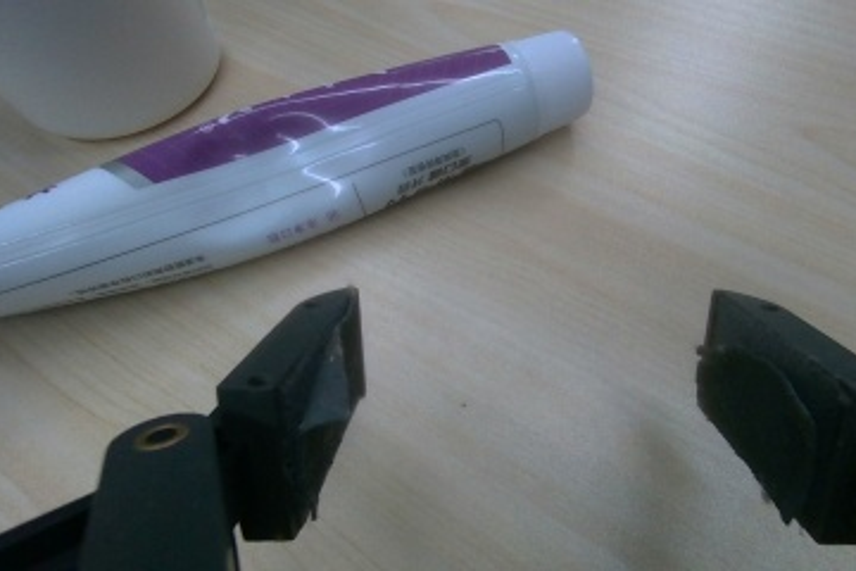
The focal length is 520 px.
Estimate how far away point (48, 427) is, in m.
0.126
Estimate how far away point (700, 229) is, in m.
0.150
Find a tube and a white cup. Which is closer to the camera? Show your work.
Tube: at (279, 172), depth ≈ 13.4 cm
White cup: at (98, 65), depth ≈ 15.4 cm
Depths: 13.4 < 15.4
Closer: tube
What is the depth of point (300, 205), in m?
0.137
